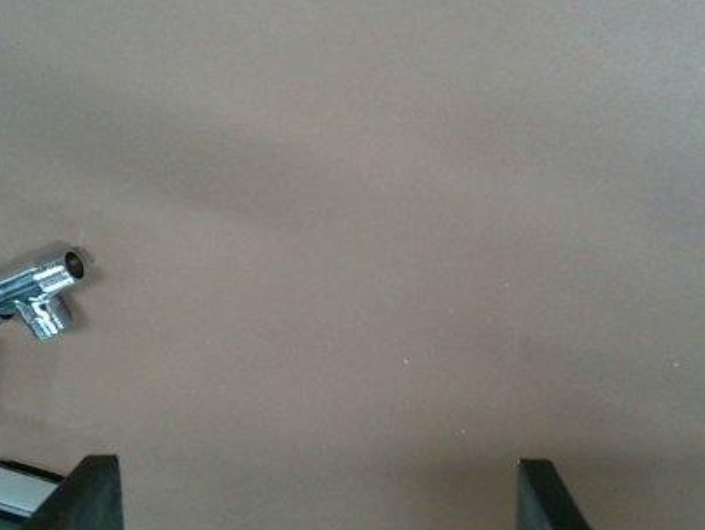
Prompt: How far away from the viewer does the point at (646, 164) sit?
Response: 30cm

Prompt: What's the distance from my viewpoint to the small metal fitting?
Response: 33cm

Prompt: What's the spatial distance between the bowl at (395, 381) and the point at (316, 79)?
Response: can't see any bowl

